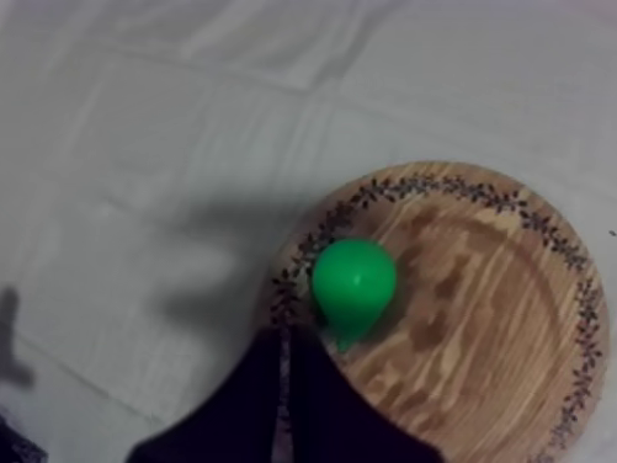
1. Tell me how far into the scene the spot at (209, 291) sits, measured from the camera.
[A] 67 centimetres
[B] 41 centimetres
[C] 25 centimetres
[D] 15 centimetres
B
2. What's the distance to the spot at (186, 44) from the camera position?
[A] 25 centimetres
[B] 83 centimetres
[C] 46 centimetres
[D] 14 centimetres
C
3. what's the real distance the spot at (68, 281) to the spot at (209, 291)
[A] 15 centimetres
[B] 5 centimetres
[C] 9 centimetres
A
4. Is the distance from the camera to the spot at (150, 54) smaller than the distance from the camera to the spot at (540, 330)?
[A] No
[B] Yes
A
